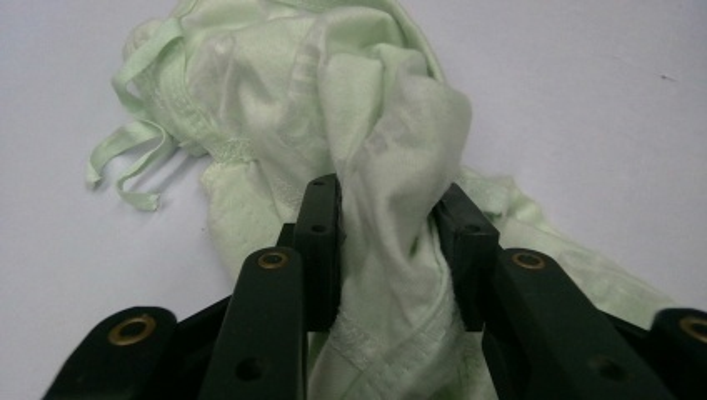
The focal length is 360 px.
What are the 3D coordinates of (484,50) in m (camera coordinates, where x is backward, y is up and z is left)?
(-0.145, 0.060, -0.054)

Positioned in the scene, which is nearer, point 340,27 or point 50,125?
point 340,27

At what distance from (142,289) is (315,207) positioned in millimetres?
66

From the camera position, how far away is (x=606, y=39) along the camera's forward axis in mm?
145

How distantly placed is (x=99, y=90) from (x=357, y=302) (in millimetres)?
140

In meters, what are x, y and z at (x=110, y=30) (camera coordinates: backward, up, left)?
(-0.161, 0.076, 0.108)

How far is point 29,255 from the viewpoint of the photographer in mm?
118

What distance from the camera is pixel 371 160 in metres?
0.086

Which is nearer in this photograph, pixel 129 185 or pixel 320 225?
pixel 320 225

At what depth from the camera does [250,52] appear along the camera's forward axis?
9.7cm

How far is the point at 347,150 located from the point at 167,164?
2.68 inches

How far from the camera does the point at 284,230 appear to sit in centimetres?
8.9

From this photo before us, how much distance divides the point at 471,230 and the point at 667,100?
112 mm

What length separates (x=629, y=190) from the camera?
116 mm

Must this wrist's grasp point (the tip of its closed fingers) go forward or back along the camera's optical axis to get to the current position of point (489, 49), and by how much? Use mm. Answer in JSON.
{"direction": "forward", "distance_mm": 33}

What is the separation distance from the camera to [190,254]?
11.5cm

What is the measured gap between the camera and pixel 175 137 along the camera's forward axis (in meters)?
0.113

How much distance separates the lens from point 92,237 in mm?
119

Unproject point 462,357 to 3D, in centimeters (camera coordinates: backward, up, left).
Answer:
(-8.4, -3.7, -2.6)

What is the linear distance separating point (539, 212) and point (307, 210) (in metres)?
0.070

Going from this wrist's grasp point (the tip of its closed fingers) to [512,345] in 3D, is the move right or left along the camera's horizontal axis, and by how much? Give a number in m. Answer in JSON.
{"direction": "right", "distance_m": 0.019}

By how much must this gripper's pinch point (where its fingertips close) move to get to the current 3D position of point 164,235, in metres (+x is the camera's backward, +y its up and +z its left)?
(-0.006, -0.005, 0.072)

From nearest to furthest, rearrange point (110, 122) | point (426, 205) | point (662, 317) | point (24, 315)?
point (662, 317) → point (426, 205) → point (24, 315) → point (110, 122)

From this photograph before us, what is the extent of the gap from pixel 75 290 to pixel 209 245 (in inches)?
1.76

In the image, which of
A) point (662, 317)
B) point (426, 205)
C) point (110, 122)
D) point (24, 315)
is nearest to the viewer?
point (662, 317)

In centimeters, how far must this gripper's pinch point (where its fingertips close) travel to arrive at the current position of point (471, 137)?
4.5

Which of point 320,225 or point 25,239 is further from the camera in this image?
point 25,239
